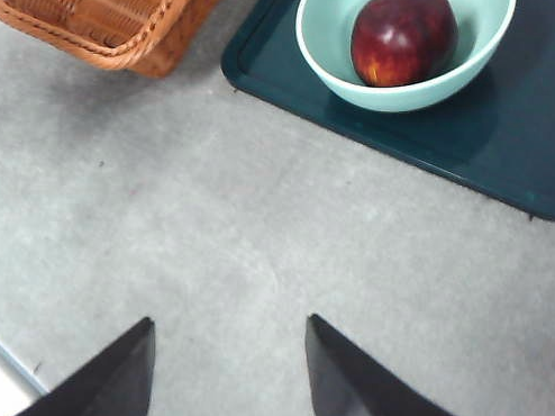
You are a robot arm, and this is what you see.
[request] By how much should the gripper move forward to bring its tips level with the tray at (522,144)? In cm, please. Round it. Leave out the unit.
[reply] 18
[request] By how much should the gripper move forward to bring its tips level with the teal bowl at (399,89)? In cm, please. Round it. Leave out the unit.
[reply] 17
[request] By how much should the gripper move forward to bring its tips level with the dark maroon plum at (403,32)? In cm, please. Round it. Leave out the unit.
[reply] 20
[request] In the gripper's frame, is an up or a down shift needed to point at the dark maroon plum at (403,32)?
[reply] up
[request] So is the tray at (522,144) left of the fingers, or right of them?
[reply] right
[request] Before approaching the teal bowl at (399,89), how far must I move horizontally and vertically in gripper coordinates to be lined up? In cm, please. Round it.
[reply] right by 9 and up by 3
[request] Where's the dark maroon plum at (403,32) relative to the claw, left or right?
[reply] right
